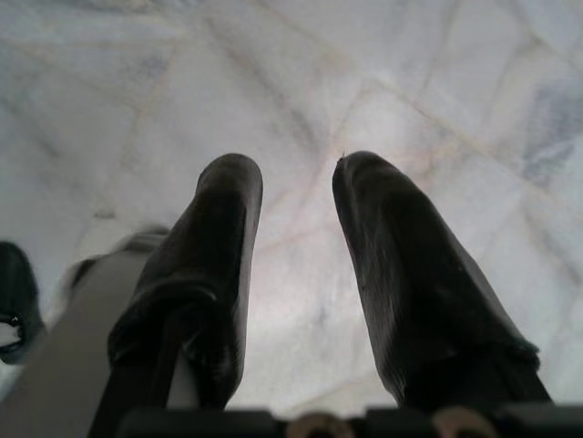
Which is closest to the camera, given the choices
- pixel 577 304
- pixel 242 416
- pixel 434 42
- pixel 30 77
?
pixel 242 416

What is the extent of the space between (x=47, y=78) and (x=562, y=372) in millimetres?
1205

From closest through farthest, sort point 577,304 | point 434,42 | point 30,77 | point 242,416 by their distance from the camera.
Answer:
point 242,416 → point 30,77 → point 434,42 → point 577,304

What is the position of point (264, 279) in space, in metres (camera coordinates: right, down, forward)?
(-0.047, 0.118, 0.676)

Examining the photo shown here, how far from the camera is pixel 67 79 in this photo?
1.885 ft

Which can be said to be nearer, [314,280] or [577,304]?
[314,280]

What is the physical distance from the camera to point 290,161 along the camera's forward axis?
658mm

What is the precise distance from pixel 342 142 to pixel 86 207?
1.465 ft

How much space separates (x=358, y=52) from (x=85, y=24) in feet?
1.47

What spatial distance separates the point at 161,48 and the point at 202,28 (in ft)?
0.24

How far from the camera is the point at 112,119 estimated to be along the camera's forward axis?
0.59 meters

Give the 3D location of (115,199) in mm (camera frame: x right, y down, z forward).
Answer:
(-287, -25, 605)

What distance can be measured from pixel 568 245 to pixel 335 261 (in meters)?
0.56

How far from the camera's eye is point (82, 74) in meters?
0.58

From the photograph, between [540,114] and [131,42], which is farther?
[540,114]

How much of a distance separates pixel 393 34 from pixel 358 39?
0.07m

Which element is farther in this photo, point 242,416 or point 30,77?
point 30,77

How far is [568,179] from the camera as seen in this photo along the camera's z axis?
805 mm

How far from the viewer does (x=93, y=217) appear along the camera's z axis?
601mm

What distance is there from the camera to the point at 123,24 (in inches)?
22.96

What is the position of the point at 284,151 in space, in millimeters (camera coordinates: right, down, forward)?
(-11, -110, 655)

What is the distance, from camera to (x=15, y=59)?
56.0 centimetres

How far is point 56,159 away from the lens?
58.2 cm
